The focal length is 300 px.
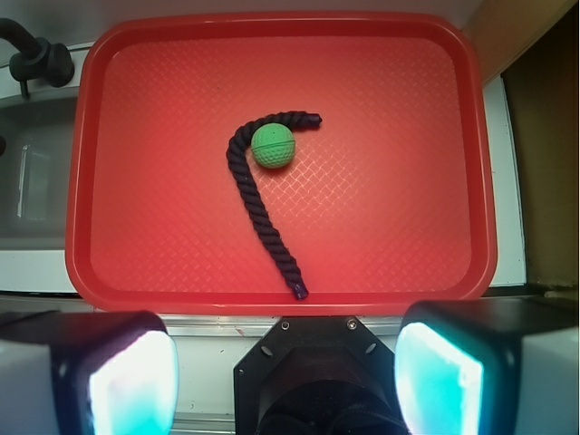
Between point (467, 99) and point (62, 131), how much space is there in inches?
16.88

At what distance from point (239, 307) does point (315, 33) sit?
28.9cm

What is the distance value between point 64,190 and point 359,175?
1.012 feet

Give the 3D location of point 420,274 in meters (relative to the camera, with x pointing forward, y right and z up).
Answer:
(0.276, 0.135, -0.049)

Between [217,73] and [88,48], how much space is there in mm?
167

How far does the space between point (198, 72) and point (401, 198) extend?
0.246 m

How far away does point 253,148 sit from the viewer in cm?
27.4

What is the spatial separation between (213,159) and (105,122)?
0.127m

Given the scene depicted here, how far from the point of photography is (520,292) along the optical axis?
0.285 m

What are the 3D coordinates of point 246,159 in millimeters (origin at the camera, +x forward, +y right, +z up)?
(288, -28, 61)

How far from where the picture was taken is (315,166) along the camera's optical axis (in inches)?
11.47

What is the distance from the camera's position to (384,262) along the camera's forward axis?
10.97 inches

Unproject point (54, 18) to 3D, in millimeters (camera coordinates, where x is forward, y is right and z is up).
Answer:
(301, -249, 229)

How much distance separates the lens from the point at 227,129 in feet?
0.989

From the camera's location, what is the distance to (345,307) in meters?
0.264

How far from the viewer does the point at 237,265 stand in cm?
28.6

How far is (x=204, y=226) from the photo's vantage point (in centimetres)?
29.1

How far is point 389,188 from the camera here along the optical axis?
0.938ft
